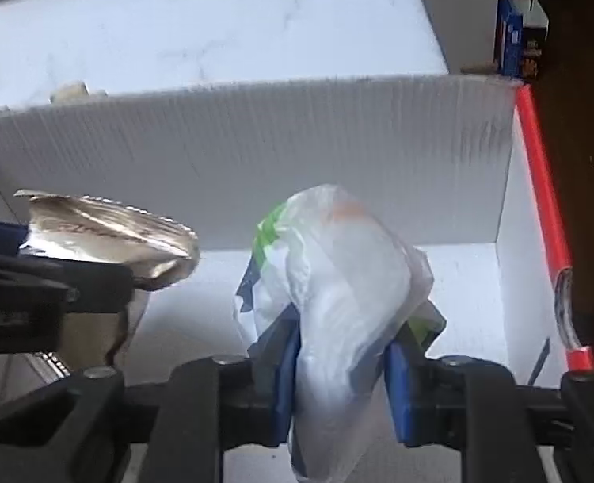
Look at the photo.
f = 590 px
Q1. Could you tell me how far apart pixel (504, 438) and the white plastic pack at (339, 290) really are? Measure in millimetres.
A1. 57 mm

Q2. Pixel (218, 189) is how far from pixel (377, 211)? Measure in millimetres.
A2. 81 mm

Q3. the depth at the white plastic pack at (339, 290)? Measure in millimetres.
A3. 124 mm

